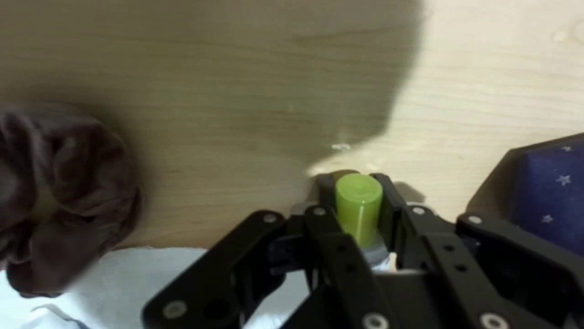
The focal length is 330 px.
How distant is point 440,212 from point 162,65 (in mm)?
160

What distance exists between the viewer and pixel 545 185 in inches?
5.95

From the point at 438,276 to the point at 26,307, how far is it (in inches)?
9.17

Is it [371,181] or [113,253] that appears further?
[113,253]

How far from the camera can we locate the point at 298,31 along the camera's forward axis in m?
0.131

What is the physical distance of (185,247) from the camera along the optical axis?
0.611 feet

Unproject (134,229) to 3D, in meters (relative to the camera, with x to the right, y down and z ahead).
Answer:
(-0.077, 0.031, 0.162)

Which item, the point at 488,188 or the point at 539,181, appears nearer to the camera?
the point at 539,181

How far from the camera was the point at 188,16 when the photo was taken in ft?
0.411

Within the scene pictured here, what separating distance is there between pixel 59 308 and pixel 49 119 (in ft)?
0.463

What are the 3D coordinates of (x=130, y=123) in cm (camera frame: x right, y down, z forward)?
(-7.2, -1.9, 14.6)

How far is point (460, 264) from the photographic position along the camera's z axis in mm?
91

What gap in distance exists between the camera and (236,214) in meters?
0.179

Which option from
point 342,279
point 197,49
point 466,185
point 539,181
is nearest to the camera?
point 342,279

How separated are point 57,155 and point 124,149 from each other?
2.4cm

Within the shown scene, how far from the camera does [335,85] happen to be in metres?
0.144

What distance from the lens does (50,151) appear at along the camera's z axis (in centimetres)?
12.5

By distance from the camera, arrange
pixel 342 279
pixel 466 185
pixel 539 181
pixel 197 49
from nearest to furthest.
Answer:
pixel 342 279, pixel 197 49, pixel 539 181, pixel 466 185

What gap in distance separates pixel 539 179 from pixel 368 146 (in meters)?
0.079

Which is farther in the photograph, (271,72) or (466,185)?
(466,185)

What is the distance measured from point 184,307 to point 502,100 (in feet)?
0.511

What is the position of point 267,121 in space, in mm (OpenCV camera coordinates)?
(-12, -20, 151)

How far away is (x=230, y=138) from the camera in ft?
0.505
